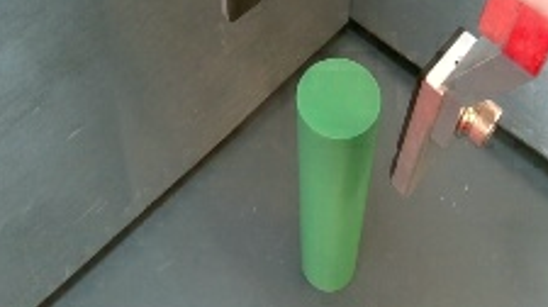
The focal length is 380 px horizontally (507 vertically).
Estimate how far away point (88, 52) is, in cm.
21.8
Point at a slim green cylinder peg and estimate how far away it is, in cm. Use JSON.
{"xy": [339, 101], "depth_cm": 14.5}
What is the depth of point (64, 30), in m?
0.212
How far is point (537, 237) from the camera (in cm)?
22.6
